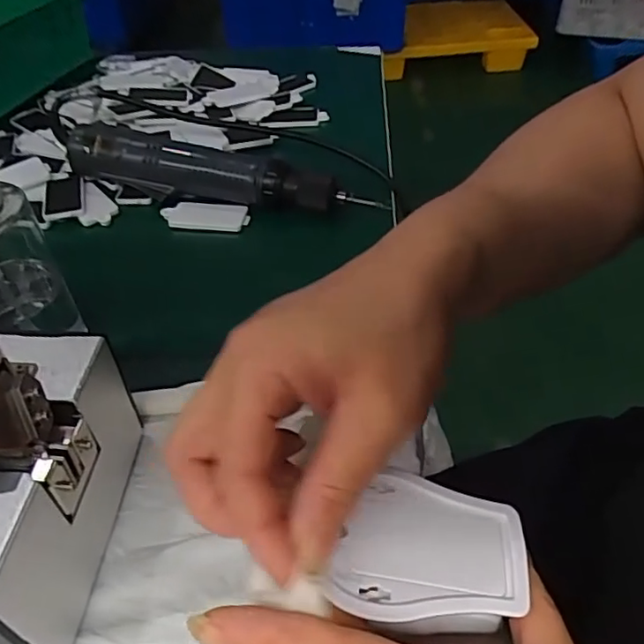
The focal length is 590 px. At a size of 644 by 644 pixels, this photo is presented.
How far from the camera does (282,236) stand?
0.471 m

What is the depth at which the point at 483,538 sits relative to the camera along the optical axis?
0.237 m

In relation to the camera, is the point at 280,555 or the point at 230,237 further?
the point at 230,237

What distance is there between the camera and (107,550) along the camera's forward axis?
28.5cm

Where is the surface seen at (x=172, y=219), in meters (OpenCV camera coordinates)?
(-0.120, -0.083, 0.473)

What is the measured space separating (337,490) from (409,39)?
259.1cm

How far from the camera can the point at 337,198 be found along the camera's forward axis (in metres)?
0.463

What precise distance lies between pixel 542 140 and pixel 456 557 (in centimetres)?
21.5

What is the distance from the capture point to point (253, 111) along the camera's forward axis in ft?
1.905

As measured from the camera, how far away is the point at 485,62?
223.0 centimetres

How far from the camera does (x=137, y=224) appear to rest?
484 millimetres

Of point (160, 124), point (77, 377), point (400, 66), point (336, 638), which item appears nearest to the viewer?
point (336, 638)

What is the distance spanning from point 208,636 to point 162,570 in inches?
4.07

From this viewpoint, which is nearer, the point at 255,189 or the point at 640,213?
the point at 640,213

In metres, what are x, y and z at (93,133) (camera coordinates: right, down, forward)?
(-0.192, -0.158, 0.493)

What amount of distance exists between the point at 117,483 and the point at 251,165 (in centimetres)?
27.1

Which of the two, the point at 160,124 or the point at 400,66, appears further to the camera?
the point at 400,66

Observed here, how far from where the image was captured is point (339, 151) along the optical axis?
50.2 cm

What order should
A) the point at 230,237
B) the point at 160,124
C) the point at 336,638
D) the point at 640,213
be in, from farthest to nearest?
the point at 160,124 → the point at 230,237 → the point at 640,213 → the point at 336,638

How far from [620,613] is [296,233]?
1.071 ft

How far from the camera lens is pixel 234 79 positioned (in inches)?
24.42

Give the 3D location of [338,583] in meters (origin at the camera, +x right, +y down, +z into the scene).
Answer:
(0.006, 0.098, 0.219)

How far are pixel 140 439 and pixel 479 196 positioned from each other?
219mm
